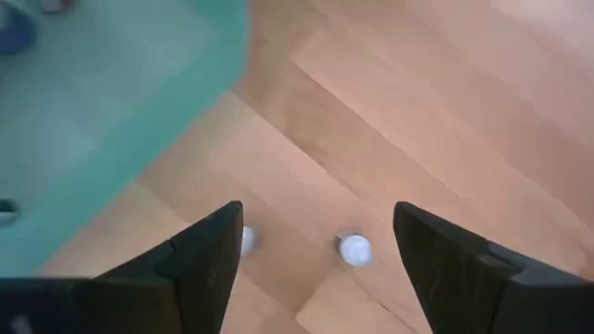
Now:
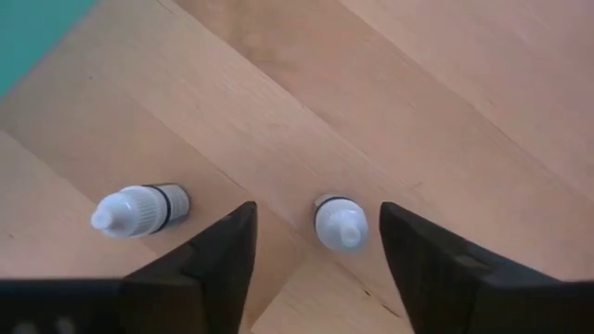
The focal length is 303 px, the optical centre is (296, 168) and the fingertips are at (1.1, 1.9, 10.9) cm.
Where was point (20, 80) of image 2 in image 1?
[156, 154]
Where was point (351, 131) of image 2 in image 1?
[361, 192]
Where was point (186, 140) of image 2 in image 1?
[254, 194]
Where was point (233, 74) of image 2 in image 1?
[287, 154]
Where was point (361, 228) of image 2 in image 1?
[369, 252]
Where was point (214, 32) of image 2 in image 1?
[276, 128]
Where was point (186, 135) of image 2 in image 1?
[254, 191]
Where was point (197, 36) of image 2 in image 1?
[264, 129]
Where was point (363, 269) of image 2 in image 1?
[367, 280]
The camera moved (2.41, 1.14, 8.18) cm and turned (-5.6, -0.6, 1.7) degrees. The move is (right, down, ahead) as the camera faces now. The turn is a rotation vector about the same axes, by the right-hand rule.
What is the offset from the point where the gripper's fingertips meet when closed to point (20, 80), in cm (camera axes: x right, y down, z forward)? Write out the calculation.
Match in image 1: (156, 154)
Lens distortion: small
Without the rotation = (156, 154) rotated by (5.6, 0.6, -1.7) degrees = (158, 128)
Disparity in x = 158 - 20 = 138 px
Pixels from centre = 158 - 296 = -138 px
Depth = (focal length * move right - pixels from centre * move ahead) / disparity = (303 * 2.41 - (-138) * 8.18) / 138 = (730.23 - (-1128.84)) / 138 = 1859.07 / 138 = 13.5 cm
Right of the camera ~ -12.5 cm
Down from the camera ~ -4.0 cm
From the fingertips = (right, down, depth) - fingertips = (-12.5, -4.0, 13.5) - (1.1, 1.9, 10.9) = (-13.6, -5.9, 2.6) cm
If I closed now, would that point be between the fingertips? no
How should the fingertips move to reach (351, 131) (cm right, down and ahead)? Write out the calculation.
Match in image 1: (361, 192)
Lens distortion: small
Without the rotation = (361, 192) rotated by (5.6, 0.6, -1.7) degrees = (364, 160)
Disparity in y = 160 - 131 = 29 px
Pixels from centre = 160 - 168 = -8 px
Depth = (focal length * move down - pixels from centre * move ahead) / disparity = (303 * 1.14 - (-8) * 8.18) / 29 = (345.42 - (-65.44)) / 29 = 410.86 / 29 = 14.2 cm
Right of the camera = (x - centre x) * depth / focal length = (351 - 296) * 14.2 / 303 = 2.6 cm
Down from the camera = (y - centre y) * depth / focal length = (131 - 168) * 14.2 / 303 = -1.7 cm
From the fingertips = (right, down, depth) - fingertips = (2.6, -1.7, 14.2) - (1.1, 1.9, 10.9) = (1.5, -3.6, 3.3) cm
If I closed now, would that point be between the fingertips? no
